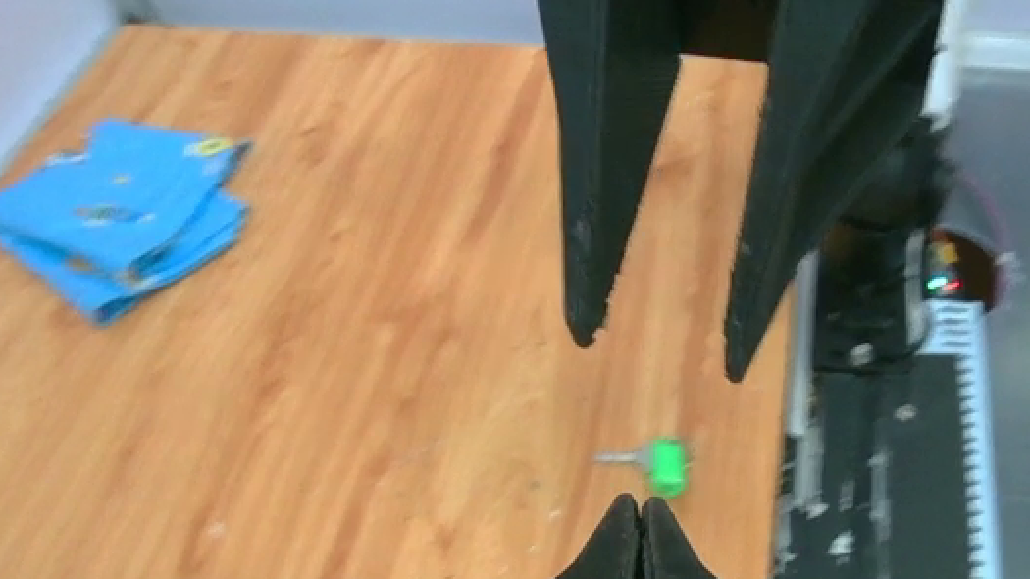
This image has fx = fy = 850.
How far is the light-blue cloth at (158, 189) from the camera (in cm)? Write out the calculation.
Actual span ≈ 19.0 cm
Opposite edges: (32, 270), (232, 142)
Apparent span = √((232 − 32)² + (270 − 142)²) = 237 px
Depth = focal length × actual span / apparent span = 850 × 19.0 / 237 = 68.1 cm
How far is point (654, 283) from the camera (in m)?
0.641
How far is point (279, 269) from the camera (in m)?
0.666
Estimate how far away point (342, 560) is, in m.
0.529
